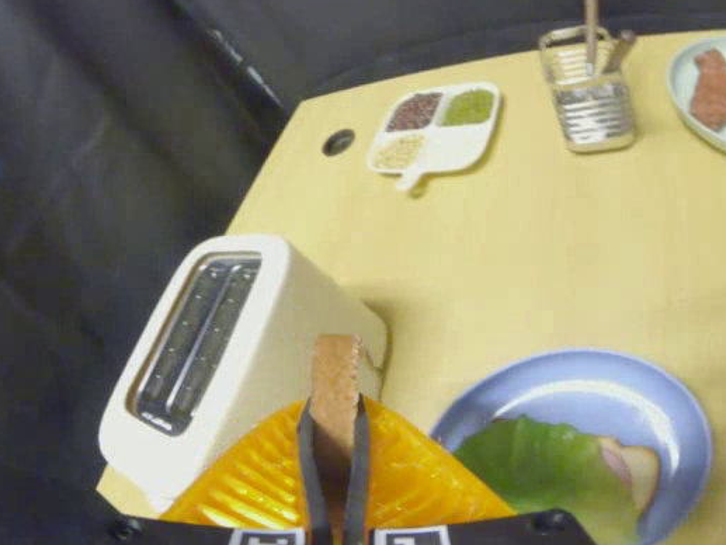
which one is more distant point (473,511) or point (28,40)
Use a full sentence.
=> As for point (473,511) and point (28,40), the farther away is point (28,40).
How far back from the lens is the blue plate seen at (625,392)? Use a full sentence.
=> The camera's distance to the blue plate seen at (625,392) comes out to 26.4 cm.
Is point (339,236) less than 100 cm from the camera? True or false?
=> True
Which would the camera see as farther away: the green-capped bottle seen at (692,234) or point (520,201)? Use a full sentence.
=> I don't see a green-capped bottle.
